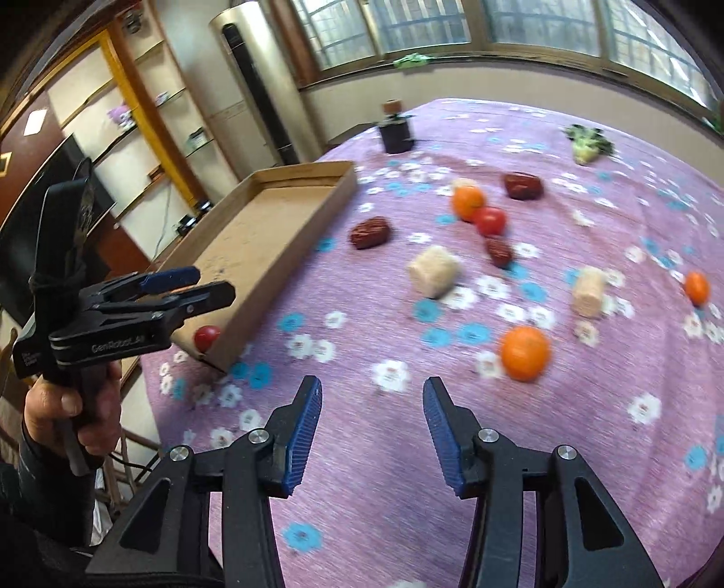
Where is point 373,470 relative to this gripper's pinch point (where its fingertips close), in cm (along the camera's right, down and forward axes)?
(0.1, 5.9, 1.8)

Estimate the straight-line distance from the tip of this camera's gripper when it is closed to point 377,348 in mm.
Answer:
71

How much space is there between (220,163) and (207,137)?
244 millimetres

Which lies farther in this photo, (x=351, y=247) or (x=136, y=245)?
(x=136, y=245)

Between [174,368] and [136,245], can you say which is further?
[136,245]

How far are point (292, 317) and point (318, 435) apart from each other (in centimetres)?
11.4

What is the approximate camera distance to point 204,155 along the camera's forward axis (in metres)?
1.528

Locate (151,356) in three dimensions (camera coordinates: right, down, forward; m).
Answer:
(-0.274, 0.056, 0.267)

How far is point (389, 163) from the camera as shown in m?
0.383

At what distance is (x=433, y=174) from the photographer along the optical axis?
326 millimetres

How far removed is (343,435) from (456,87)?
153.7 centimetres

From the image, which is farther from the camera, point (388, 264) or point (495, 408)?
point (388, 264)

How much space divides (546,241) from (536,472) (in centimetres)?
22.2

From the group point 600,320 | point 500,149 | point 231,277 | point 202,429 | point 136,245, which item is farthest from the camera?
point 136,245

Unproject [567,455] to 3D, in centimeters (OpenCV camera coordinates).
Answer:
(6.0, 4.4, 6.0)

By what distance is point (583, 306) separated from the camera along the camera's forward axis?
0.158 meters

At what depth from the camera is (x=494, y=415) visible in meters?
0.148

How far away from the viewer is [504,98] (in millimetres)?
900

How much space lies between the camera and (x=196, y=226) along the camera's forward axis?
1.127 ft

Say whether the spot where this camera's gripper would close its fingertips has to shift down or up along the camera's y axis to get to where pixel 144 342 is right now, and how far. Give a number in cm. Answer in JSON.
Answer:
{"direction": "up", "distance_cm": 2.1}

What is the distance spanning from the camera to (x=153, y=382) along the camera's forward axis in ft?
0.786

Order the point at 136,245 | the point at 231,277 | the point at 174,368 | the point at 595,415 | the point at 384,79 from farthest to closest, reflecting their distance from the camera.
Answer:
1. the point at 136,245
2. the point at 384,79
3. the point at 231,277
4. the point at 174,368
5. the point at 595,415

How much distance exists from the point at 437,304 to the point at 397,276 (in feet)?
0.157

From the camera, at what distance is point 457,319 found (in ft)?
0.644

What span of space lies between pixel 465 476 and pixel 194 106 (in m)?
2.235

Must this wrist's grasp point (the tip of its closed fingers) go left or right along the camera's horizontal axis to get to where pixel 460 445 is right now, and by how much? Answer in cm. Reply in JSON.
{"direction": "right", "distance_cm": 2.6}

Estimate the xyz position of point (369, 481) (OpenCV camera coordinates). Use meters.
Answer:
(0.000, 0.101, 0.144)
